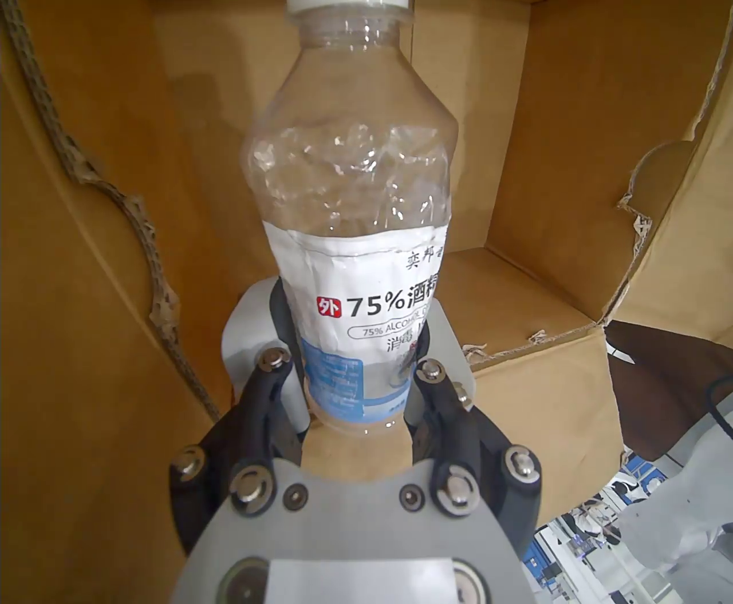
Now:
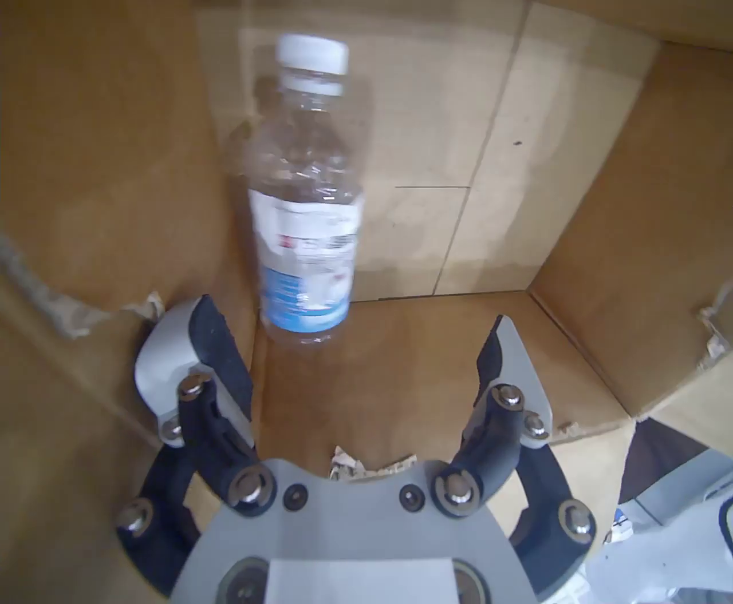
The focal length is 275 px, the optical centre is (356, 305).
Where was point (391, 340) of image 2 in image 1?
hidden
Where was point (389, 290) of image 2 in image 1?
hidden
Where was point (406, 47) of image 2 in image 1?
hidden
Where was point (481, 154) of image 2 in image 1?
hidden
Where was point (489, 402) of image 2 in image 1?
on the gripper
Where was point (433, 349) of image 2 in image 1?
hidden
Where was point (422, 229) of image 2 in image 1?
hidden
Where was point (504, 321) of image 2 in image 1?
moved
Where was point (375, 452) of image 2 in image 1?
hidden
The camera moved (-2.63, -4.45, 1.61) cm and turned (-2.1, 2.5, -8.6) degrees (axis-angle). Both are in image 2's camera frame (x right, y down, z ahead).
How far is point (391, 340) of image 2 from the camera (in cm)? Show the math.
In image 1: hidden, so can't triangulate
Depth by eye ~ 23.5 cm
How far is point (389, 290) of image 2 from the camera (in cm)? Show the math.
In image 1: hidden, so can't triangulate
Depth by eye ~ 27.8 cm
